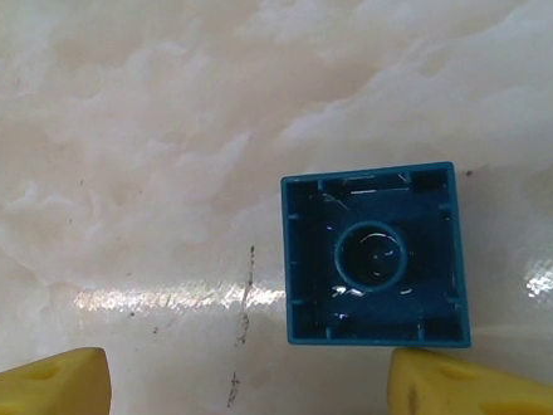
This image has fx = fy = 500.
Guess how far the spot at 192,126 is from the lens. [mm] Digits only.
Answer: 130
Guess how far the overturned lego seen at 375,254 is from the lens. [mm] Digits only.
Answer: 99
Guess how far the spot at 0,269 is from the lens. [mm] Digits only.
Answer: 145
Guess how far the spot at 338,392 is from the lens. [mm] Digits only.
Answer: 112
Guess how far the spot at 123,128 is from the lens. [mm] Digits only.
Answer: 137
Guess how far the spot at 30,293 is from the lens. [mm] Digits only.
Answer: 141
